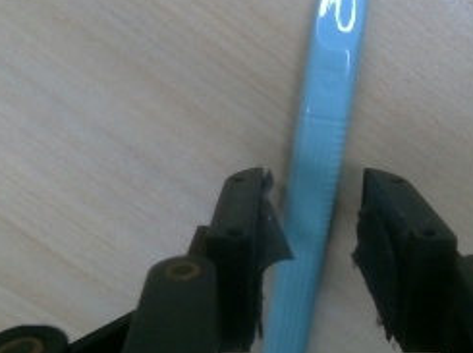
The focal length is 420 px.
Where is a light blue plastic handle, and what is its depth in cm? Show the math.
Pixel: (331, 70)
Edge pixels: (292, 163), (338, 170)
Size in pixels = sqrt((338 - 292)^2 + (170 - 163)^2) = 47 px
Real size ≈ 1.2 cm
Depth = focal length * real size / size in pixels = 420 * 1.2 / 47 = 10.7 cm
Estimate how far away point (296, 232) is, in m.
0.12
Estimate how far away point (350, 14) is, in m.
0.10
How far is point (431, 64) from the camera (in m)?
0.11
